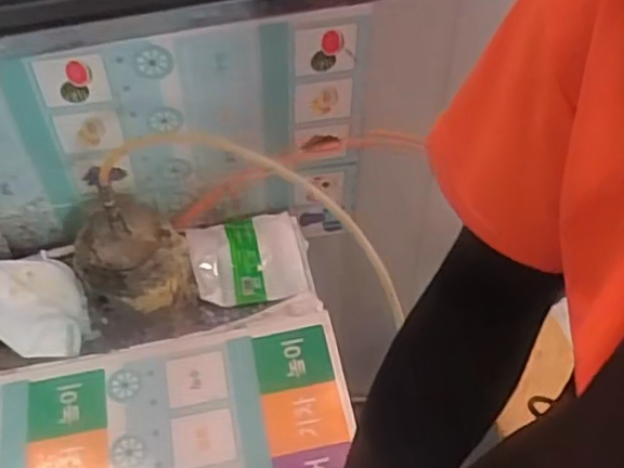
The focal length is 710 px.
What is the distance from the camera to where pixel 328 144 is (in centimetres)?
88.1

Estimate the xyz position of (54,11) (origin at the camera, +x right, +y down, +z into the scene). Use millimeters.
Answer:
(-240, -208, 664)

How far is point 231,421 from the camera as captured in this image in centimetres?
78.8

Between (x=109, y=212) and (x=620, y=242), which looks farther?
(x=109, y=212)

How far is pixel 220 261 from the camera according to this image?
0.905m

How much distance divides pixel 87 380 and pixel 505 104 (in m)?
0.641

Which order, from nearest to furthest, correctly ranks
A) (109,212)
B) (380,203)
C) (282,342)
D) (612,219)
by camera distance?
1. (612,219)
2. (109,212)
3. (282,342)
4. (380,203)

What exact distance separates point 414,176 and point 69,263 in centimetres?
48.5

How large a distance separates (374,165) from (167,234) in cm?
30.1

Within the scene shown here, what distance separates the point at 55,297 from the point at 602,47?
28.51 inches

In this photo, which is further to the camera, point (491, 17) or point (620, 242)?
point (491, 17)

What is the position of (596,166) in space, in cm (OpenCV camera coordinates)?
(12.1, -2.9, 30.1)

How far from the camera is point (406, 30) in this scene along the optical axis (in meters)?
0.785

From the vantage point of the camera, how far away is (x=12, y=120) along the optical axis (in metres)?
0.748

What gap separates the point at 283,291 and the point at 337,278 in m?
0.207

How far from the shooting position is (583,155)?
0.989 ft

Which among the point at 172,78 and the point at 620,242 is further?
the point at 172,78

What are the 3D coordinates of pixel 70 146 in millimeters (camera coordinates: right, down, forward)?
(-269, -97, 791)

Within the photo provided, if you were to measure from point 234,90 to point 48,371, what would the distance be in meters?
0.390

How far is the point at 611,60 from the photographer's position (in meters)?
0.272

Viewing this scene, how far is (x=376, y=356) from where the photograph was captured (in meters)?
1.166

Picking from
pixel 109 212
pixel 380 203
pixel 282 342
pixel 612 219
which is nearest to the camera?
pixel 612 219

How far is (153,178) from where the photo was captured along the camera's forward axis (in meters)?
0.868
